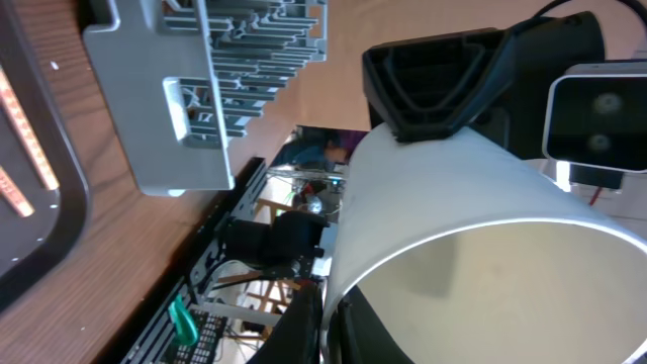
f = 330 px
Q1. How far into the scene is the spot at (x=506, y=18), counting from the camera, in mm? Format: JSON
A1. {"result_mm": 733}

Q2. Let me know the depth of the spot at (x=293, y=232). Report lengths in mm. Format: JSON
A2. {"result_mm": 442}

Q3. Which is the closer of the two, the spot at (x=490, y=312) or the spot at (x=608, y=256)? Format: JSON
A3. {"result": "spot at (x=608, y=256)"}

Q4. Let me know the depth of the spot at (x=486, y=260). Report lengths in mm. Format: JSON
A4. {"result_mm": 112}

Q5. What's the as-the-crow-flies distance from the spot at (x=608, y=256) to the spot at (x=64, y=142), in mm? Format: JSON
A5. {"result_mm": 299}

